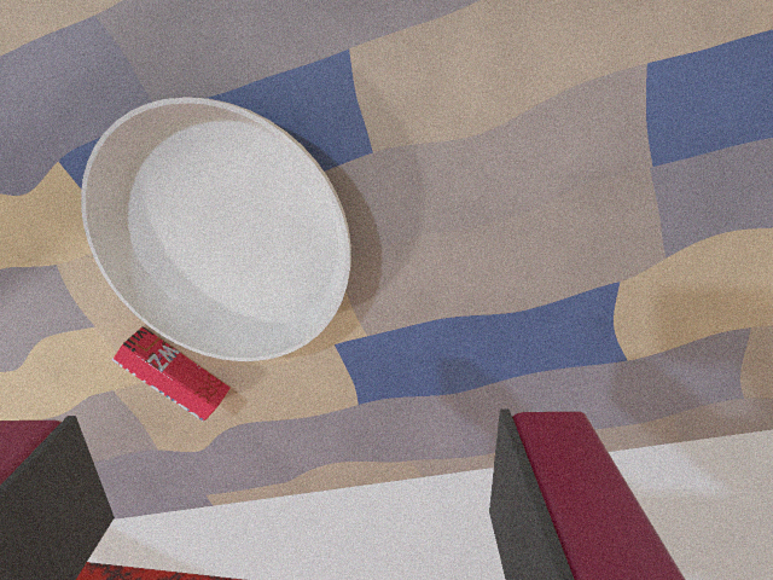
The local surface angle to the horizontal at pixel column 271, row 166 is 0 degrees.
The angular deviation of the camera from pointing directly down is 28 degrees.
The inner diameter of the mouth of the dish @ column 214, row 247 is 108 millimeters.
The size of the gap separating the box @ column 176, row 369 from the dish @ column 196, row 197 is 21 millimeters.
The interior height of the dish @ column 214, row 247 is 14 millimeters.
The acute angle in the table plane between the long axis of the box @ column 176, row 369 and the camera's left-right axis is 40 degrees.
